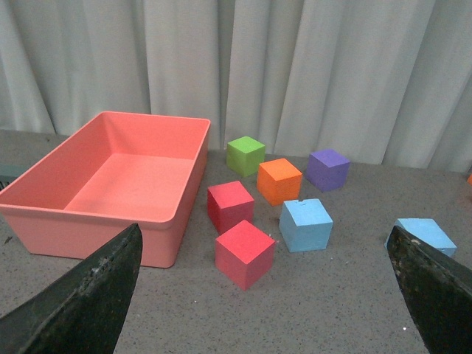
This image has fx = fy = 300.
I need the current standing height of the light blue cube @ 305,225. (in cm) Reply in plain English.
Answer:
The light blue cube @ 305,225 stands 6.1 cm high.
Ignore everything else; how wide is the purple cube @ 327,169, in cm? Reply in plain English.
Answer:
A grasp on the purple cube @ 327,169 requires a jaw opening of about 8.3 cm.
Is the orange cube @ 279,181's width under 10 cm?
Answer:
Yes
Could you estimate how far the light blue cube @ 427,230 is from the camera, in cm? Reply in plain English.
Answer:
From the lens, the light blue cube @ 427,230 is about 43.9 cm away.
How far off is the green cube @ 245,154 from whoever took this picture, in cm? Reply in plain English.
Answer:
The distance from the camera to the green cube @ 245,154 is 61.7 cm.
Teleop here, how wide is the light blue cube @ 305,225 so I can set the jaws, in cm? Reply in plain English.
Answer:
From the image, the width of the light blue cube @ 305,225 is estimated at 8.9 cm.
